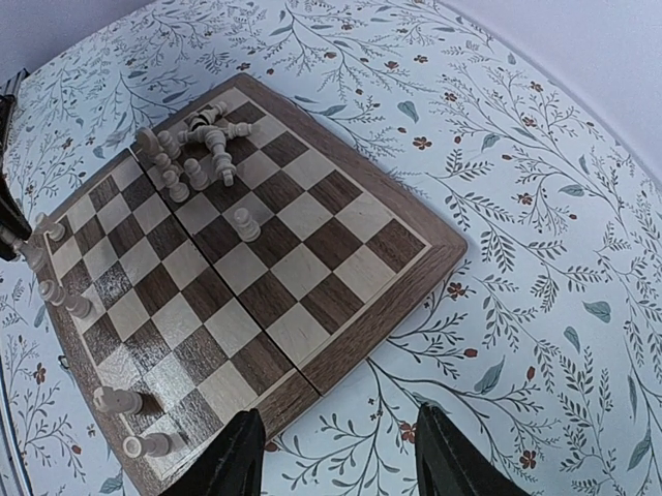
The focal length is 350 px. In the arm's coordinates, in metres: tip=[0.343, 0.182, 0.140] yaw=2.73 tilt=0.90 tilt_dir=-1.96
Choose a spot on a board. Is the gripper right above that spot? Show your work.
Board: at (214, 324)
Where the gripper would land: (344, 416)
Error right in the picture ≈ -0.083 m
Error up in the picture ≈ 0.058 m
Picture right, in the arm's axes = (cos(yaw), sin(yaw)) = (cos(2.73), sin(2.73)) = (-0.916, 0.400)
Picture up, in the arm's axes = (-sin(yaw), cos(yaw)) = (-0.400, -0.916)
Move = error right · picture right + error up · picture up = -0.083 · (-0.916, 0.400) + 0.058 · (-0.400, -0.916) = (0.053, -0.086) m
Goal = tip + move = (0.343, 0.182) + (0.053, -0.086) = (0.396, 0.096) m
Distance to move = √(0.053² + (-0.086)²) = 0.101 m
Lined up (within 0.02 m)? 0.101 ≥ 0.02, so no
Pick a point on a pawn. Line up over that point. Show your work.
Pawn: at (246, 224)
Where the gripper would land: (344, 416)
Error right in the picture ≈ -0.062 m
Error up in the picture ≈ 0.125 m
Picture right, in the arm's axes = (cos(yaw), sin(yaw)) = (cos(2.73), sin(2.73)) = (-0.916, 0.400)
Picture up, in the arm's axes = (-sin(yaw), cos(yaw)) = (-0.400, -0.916)
Move = error right · picture right + error up · picture up = -0.062 · (-0.916, 0.400) + 0.125 · (-0.400, -0.916) = (0.007, -0.139) m
Goal = tip + move = (0.343, 0.182) + (0.007, -0.139) = (0.350, 0.043) m
Distance to move = √(0.007² + (-0.139)²) = 0.139 m
Lined up already (within 0.02 m)? 0.139 ≥ 0.02, so no
